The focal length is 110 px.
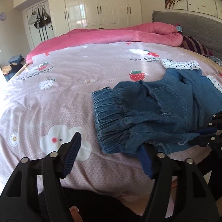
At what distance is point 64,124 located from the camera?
183mm

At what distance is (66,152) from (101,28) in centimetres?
290.6

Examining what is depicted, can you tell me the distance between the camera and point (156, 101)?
16.5cm

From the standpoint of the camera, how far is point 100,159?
0.482ft

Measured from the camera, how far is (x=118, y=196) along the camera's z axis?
139mm

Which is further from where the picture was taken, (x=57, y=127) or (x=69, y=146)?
(x=57, y=127)

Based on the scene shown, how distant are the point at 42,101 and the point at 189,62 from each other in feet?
1.888

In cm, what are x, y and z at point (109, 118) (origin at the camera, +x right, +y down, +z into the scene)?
(-0.2, 1.0, 13.9)

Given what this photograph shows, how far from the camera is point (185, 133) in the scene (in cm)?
14.4

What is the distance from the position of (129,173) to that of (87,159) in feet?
0.221

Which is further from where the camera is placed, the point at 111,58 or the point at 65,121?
the point at 111,58

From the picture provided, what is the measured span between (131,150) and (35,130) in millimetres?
185

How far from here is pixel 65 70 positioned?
0.364 metres

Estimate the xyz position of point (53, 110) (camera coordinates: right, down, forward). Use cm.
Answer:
(-12.8, -0.2, 20.9)

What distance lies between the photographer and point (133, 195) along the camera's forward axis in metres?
0.144

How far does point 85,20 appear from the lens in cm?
178.4
